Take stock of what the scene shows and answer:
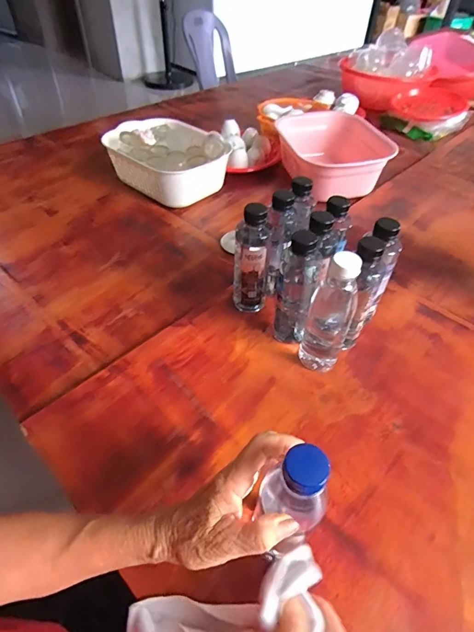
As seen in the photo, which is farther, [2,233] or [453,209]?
[453,209]

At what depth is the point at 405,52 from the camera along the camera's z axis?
126.7 cm

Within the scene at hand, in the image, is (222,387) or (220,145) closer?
(222,387)

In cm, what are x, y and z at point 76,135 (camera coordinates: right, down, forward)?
(-48.1, -54.1, 111.9)

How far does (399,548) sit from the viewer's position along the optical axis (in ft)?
1.26

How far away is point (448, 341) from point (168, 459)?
0.45 m

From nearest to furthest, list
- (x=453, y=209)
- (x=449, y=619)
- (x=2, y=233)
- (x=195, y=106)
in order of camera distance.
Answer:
1. (x=449, y=619)
2. (x=2, y=233)
3. (x=453, y=209)
4. (x=195, y=106)

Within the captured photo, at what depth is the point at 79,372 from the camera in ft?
1.76

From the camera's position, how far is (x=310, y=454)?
0.855 feet

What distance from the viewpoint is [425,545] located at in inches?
15.20

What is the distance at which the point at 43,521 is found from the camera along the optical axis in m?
0.31

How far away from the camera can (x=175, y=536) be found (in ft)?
0.93

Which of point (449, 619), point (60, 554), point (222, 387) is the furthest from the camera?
point (222, 387)

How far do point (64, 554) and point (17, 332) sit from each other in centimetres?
40.1

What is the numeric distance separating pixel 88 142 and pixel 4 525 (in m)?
1.07

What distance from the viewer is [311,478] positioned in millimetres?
254

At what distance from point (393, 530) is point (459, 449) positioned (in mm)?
139

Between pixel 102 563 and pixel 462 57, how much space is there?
2.28 m

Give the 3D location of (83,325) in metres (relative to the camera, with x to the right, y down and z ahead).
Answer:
(-0.249, 0.016, 0.604)

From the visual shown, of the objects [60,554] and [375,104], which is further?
[375,104]

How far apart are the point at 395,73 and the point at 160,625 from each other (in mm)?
1615

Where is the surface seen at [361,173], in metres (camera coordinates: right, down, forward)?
(0.279, -0.321, 0.838)

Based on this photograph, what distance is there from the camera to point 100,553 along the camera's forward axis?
0.29 meters
